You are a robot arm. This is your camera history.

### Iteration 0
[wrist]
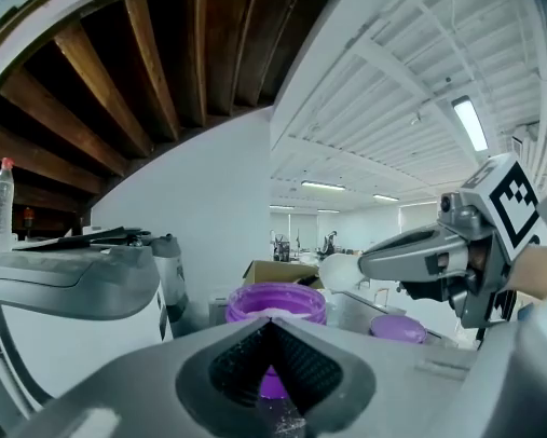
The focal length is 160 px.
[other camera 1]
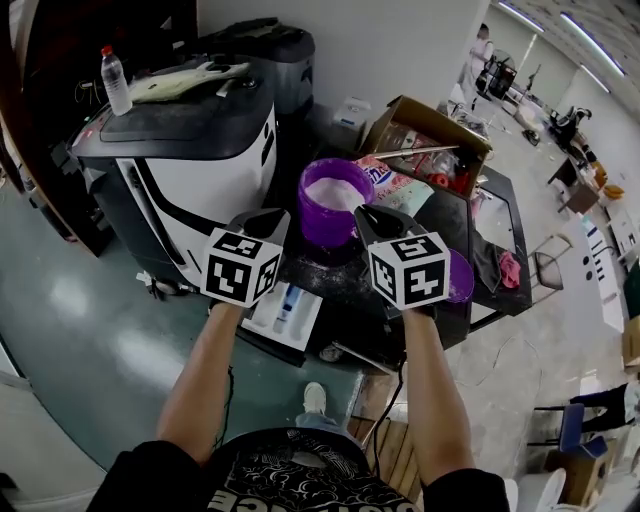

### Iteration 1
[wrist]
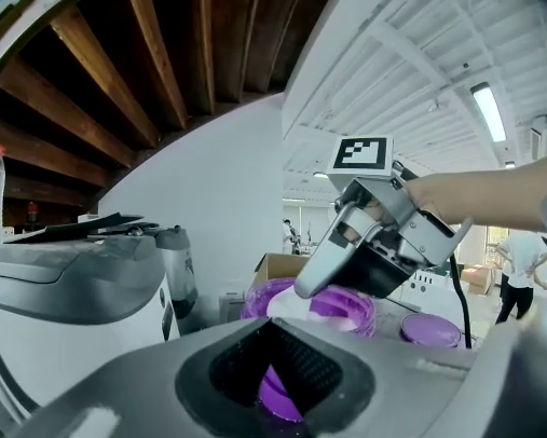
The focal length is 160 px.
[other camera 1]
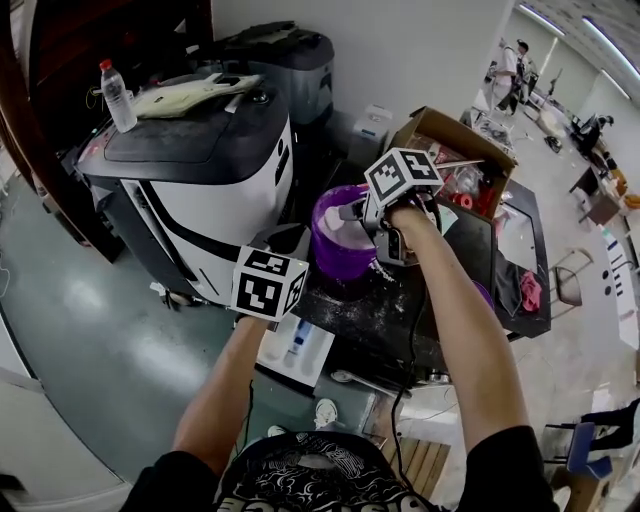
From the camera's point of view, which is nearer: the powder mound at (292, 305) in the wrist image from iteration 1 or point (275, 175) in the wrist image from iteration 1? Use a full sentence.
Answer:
In the comparison between the powder mound at (292, 305) in the wrist image from iteration 1 and point (275, 175) in the wrist image from iteration 1, the closer to the camera is the powder mound at (292, 305) in the wrist image from iteration 1.
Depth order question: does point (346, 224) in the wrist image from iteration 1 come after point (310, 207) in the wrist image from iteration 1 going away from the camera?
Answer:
no
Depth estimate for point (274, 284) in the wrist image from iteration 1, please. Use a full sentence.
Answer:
Point (274, 284) in the wrist image from iteration 1 has a depth from the camera of 0.8 feet.
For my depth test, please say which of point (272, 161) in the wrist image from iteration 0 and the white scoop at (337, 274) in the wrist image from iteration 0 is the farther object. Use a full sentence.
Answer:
Between the white scoop at (337, 274) in the wrist image from iteration 0 and point (272, 161) in the wrist image from iteration 0, the one that lies farther from the camera is point (272, 161) in the wrist image from iteration 0.
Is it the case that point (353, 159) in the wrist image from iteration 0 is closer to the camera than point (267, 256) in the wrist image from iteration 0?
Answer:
no
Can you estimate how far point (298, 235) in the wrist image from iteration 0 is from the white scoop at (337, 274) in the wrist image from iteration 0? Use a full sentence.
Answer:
Between the white scoop at (337, 274) in the wrist image from iteration 0 and point (298, 235) in the wrist image from iteration 0, the distance is 15.6 feet.
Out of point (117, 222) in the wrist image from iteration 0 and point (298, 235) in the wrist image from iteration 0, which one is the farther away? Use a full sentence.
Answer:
Out of point (117, 222) in the wrist image from iteration 0 and point (298, 235) in the wrist image from iteration 0, the one further from the camera is point (298, 235) in the wrist image from iteration 0.
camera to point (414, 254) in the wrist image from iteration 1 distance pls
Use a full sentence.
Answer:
The distance between the lens and point (414, 254) in the wrist image from iteration 1 is 0.4 feet.
